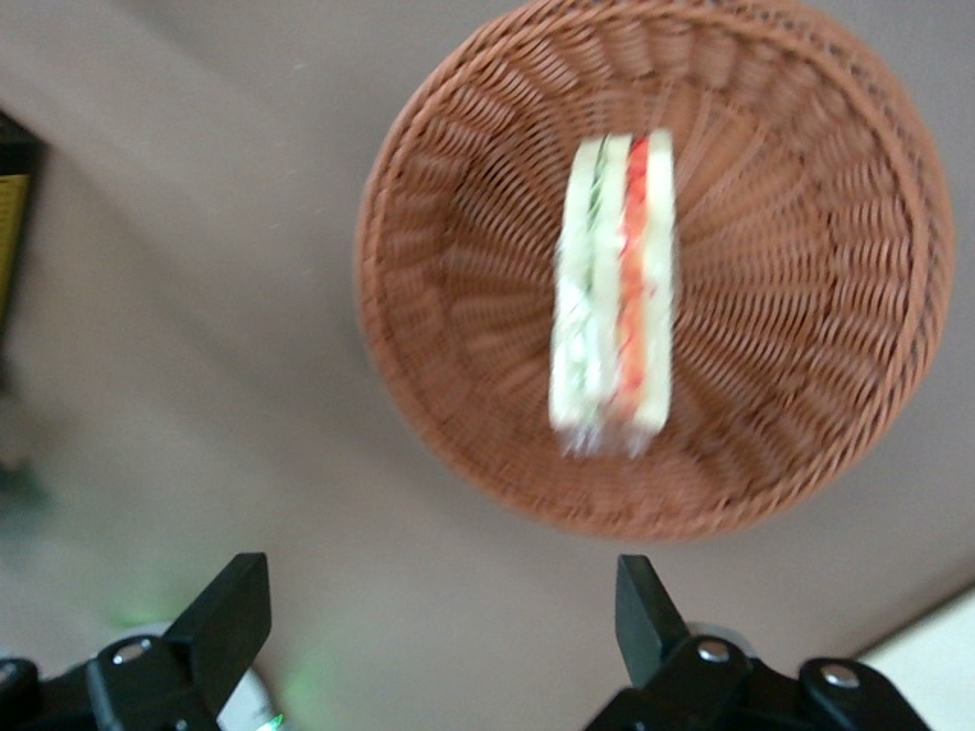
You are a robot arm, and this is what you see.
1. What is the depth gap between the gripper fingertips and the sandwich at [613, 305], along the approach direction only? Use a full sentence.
Depth-wise, along the approach, the sandwich at [613, 305] lies in front of the fingers by 10.8cm.
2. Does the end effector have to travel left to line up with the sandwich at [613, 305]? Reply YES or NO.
NO
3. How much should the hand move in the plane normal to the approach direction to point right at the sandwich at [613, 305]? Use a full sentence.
The sideways and vertical offset from the gripper's axis to the sandwich at [613, 305] is 6.6cm to the right and 6.5cm up.
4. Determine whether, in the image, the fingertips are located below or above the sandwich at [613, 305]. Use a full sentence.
In the image, the fingertips are below the sandwich at [613, 305].
